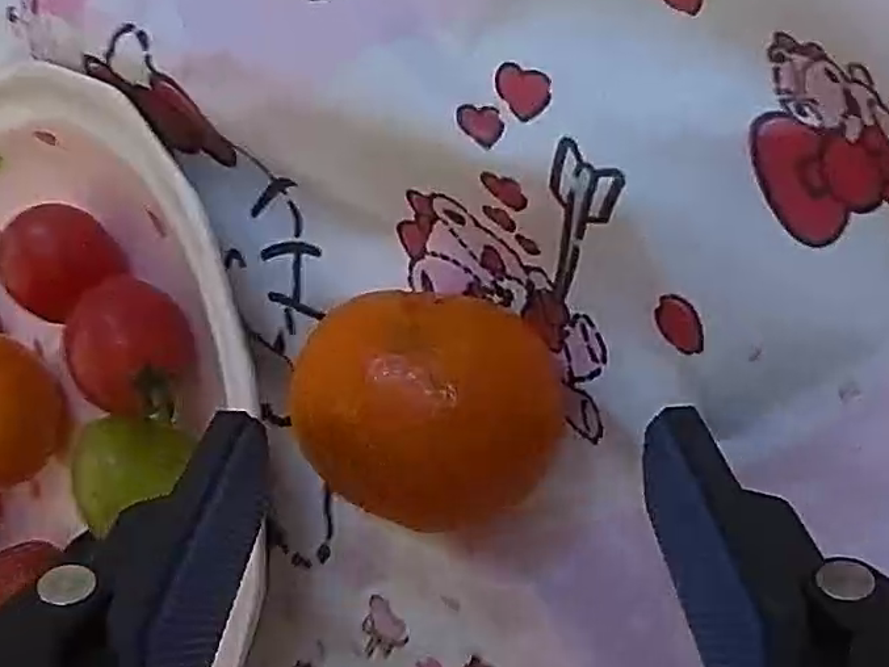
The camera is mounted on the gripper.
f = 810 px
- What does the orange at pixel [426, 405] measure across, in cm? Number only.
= 4.3
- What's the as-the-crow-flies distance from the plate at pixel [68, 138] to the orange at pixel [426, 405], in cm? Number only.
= 13.2
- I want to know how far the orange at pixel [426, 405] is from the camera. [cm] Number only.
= 11.6
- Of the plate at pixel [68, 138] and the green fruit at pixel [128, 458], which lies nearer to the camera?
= green fruit
